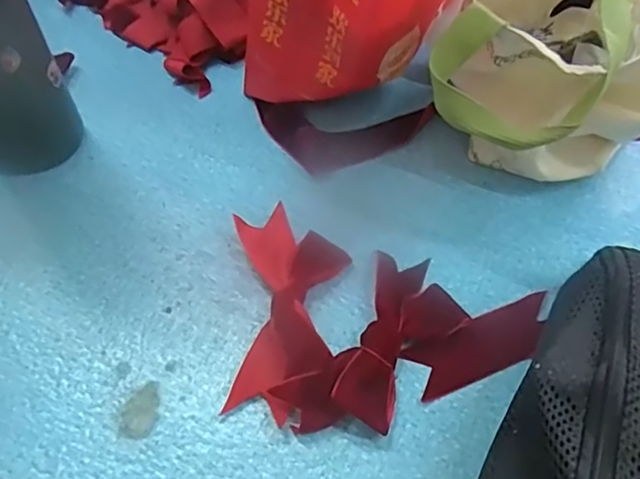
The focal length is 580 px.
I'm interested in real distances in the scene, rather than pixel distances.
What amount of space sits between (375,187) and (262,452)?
22.9 centimetres

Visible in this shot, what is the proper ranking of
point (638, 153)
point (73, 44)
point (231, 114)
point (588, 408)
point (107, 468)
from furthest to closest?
point (73, 44) → point (231, 114) → point (638, 153) → point (107, 468) → point (588, 408)

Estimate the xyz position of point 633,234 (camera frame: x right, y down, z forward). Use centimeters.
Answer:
(23.3, -0.4, 43.5)

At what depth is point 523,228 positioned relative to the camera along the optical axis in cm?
44.3

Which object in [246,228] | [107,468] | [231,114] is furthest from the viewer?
[231,114]

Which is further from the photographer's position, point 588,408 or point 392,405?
point 392,405

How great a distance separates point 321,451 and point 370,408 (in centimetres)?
3.9

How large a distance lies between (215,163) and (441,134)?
19.6cm

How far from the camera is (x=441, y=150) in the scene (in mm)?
499

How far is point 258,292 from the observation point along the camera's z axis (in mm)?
416

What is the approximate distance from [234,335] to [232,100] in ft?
0.831

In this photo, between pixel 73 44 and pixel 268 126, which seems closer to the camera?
pixel 268 126

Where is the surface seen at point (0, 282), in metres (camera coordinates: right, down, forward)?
(-0.237, 0.032, 0.434)

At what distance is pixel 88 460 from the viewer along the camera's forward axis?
0.346 metres

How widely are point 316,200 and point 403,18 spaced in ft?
0.493

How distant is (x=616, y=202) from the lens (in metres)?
0.455

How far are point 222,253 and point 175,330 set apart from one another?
0.070 meters

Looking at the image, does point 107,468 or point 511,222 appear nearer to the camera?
point 107,468

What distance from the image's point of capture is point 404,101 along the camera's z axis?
537 millimetres

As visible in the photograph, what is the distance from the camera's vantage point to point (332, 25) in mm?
421

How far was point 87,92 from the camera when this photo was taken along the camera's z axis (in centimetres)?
56.6

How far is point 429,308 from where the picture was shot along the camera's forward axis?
0.390 m

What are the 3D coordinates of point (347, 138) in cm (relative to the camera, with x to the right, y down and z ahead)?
(2.4, -8.9, 51.6)
